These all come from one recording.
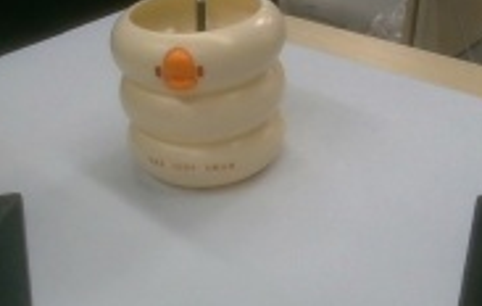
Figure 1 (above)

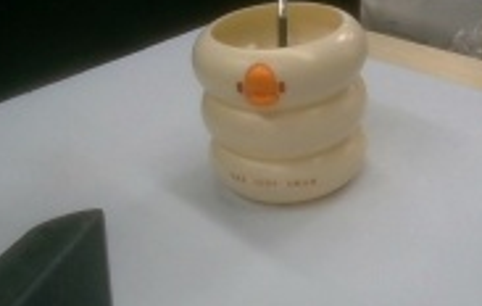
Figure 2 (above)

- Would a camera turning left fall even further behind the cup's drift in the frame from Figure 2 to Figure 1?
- No
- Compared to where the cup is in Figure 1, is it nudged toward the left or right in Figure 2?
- Right
